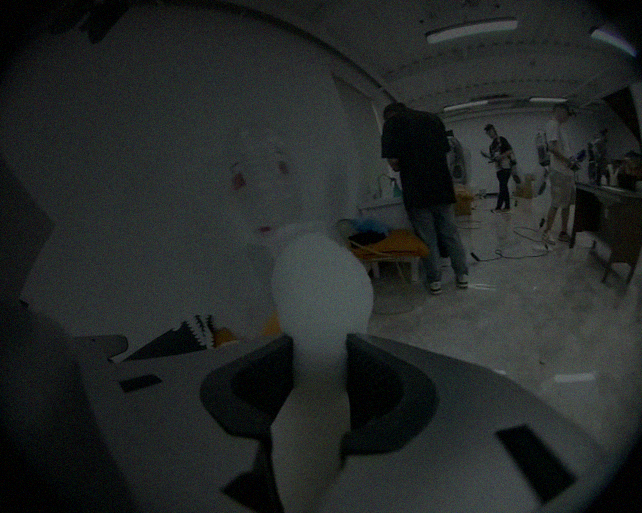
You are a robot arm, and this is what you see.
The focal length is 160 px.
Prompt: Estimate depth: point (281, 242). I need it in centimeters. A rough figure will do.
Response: The camera is 62 cm from point (281, 242).

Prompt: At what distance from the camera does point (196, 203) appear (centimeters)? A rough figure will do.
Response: Point (196, 203) sits about 61 cm away.

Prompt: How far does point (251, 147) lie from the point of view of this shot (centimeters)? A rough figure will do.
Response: Roughly 56 cm.

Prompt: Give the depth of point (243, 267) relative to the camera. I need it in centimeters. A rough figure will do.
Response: Its depth is about 79 cm.

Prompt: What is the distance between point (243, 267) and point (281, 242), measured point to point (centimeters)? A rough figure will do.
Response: roughly 31 cm

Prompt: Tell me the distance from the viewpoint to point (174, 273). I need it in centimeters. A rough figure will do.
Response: That's 56 cm.

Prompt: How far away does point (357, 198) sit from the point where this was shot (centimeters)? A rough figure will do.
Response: Maybe 154 cm.

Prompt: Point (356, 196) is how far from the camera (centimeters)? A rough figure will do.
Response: It's 153 cm away.

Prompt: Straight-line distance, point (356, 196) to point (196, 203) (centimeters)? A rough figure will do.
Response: About 134 cm apart.

